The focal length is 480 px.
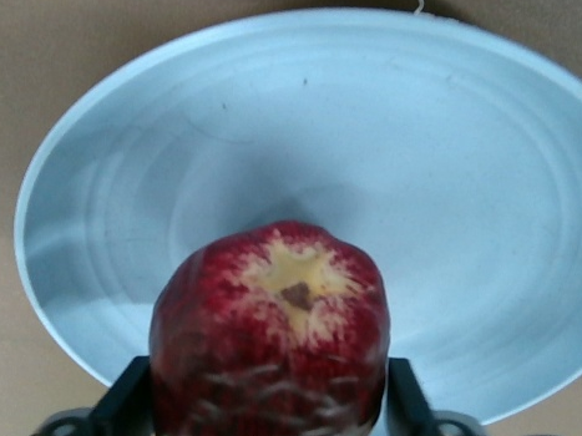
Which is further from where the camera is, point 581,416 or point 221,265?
point 581,416

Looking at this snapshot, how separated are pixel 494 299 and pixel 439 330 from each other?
2.6 cm

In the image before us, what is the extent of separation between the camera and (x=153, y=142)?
0.451ft

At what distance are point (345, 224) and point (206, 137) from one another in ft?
0.180

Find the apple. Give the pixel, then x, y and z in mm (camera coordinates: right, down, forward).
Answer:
(269, 359), at (-5, 33, 112)

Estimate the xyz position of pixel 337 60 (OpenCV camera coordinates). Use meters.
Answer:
(0.011, -0.039, 0.117)

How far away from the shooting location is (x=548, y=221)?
0.503 feet

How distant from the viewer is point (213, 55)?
0.112 meters

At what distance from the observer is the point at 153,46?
0.129 metres

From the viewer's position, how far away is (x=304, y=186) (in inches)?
5.98

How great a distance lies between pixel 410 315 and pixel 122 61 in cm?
13.7

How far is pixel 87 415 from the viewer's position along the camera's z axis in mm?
122

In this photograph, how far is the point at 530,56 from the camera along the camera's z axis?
98 mm

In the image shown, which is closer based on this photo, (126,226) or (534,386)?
(126,226)

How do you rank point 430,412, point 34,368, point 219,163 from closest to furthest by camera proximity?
point 430,412, point 219,163, point 34,368

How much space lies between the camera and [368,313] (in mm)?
124

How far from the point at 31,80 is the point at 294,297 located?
96 millimetres

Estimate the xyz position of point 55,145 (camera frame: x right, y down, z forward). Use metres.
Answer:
(-0.058, -0.018, 0.120)

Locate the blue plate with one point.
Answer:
(497,193)
